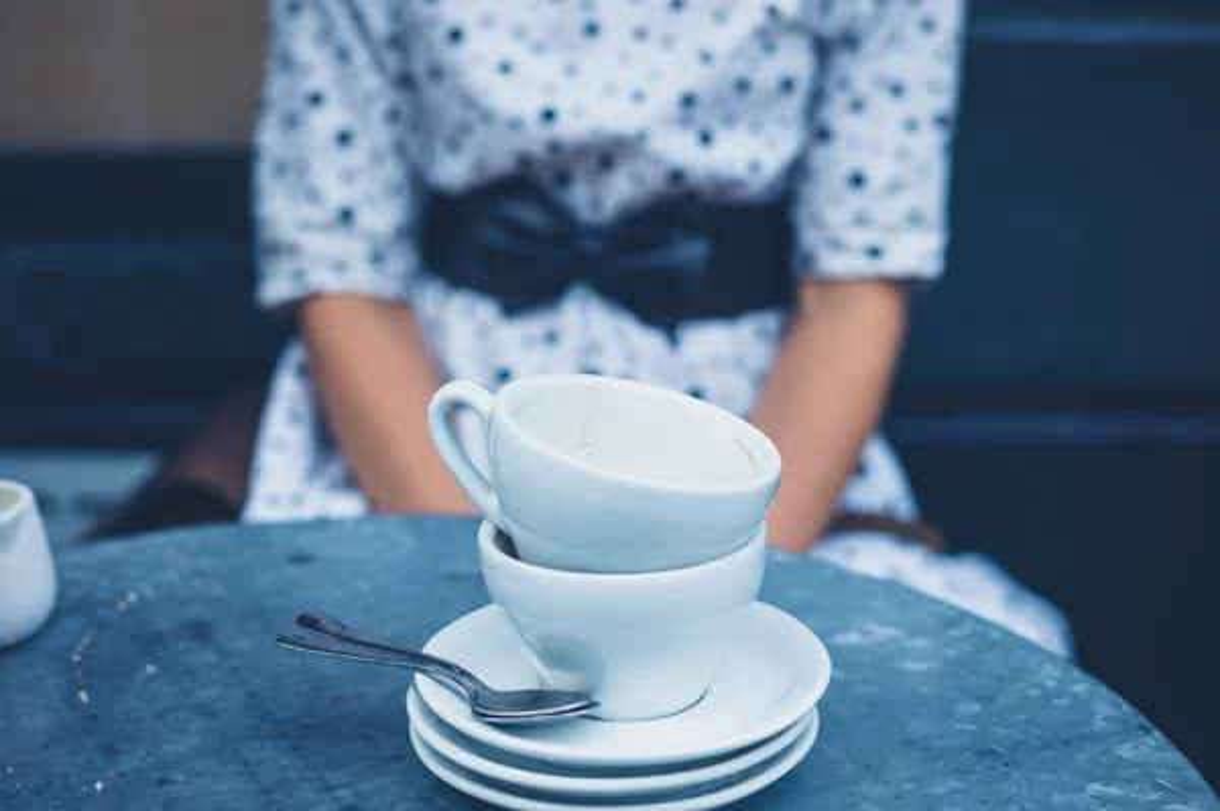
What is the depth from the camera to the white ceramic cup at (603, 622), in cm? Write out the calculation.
Opposite edges: (479, 562), (766, 562)
Actual span across the view ~ 12.8 cm
Span in pixels = 766 - 479 = 287 px
Focal length ~ 1250 px
Depth = focal length * actual span / span in pixels = 1250 * 12.8 / 287 = 55.7 cm
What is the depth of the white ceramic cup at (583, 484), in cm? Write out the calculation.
Opposite edges: (439, 455), (780, 455)
Actual span across the view ~ 15.4 cm
Span in pixels = 780 - 439 = 341 px
Depth = focal length * actual span / span in pixels = 1250 * 15.4 / 341 = 56.5 cm
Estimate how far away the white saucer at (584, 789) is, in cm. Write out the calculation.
Opposite edges: (408, 725), (814, 746)
Actual span across the view ~ 17.4 cm
Span in pixels = sqrt((814 - 408)**2 + (746 - 725)**2) = 407 px
Depth = focal length * actual span / span in pixels = 1250 * 17.4 / 407 = 53.4 cm
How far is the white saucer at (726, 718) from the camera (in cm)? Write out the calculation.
Opposite edges: (414, 687), (828, 684)
Actual span across the view ~ 19.5 cm
Span in pixels = sqrt((828 - 414)**2 + (687 - 684)**2) = 414 px
Depth = focal length * actual span / span in pixels = 1250 * 19.5 / 414 = 58.9 cm
